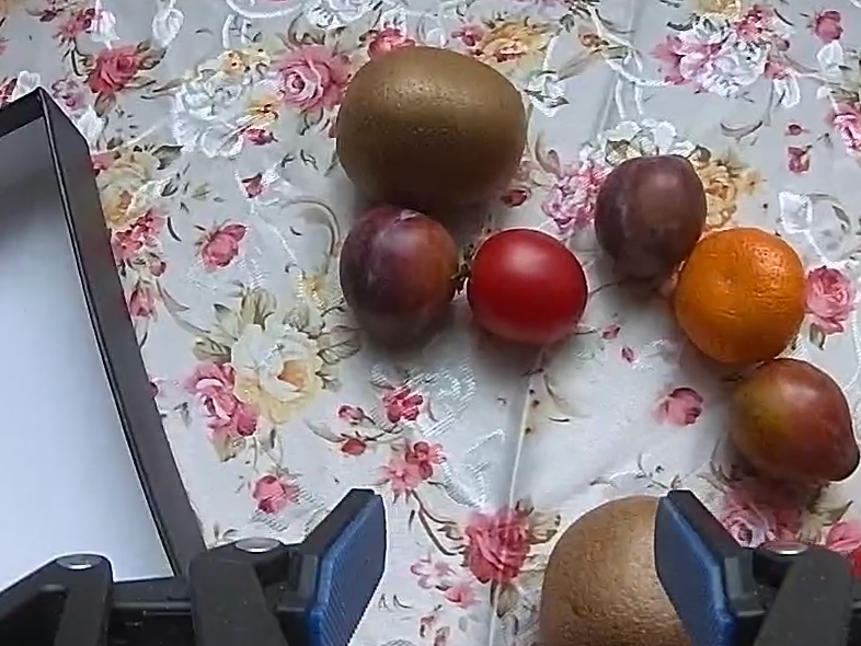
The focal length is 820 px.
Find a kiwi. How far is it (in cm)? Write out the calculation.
Location: (433, 129)
Edge pixels: (338, 112), (523, 147)
Size in pixels = √((523 − 338)² + (147 − 112)²) = 188 px
True size ≈ 5.4 cm
Depth = focal length × true size ÷ size in pixels = 820 × 5.4 ÷ 188 = 23.6 cm
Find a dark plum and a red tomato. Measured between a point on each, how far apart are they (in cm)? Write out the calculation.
Dark plum: pixel (395, 258), depth ≈ 21.9 cm
Red tomato: pixel (524, 283), depth ≈ 22.3 cm
Difference across the image ≈ 3.5 cm
Depth difference = 22.3 − 21.9 = 0.4 cm
Total distance = √(difference across the image² + depth difference²) = √(3.5² + 0.4²) = 3.5 cm
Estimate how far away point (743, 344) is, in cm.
22.3
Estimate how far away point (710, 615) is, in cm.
9.8
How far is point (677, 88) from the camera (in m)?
0.272
